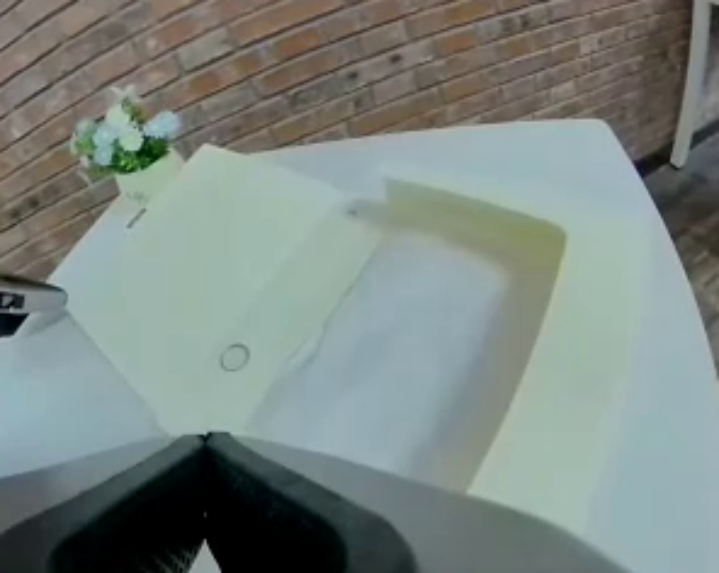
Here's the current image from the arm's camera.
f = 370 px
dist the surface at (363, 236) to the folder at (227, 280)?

about 15.5 centimeters

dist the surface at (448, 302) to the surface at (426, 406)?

about 9.3 centimeters

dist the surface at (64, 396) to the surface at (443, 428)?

about 37.8 centimeters

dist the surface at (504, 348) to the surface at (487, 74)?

about 86.5 centimeters

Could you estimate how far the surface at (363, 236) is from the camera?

about 40.3 centimeters

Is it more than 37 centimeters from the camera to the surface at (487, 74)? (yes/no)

yes

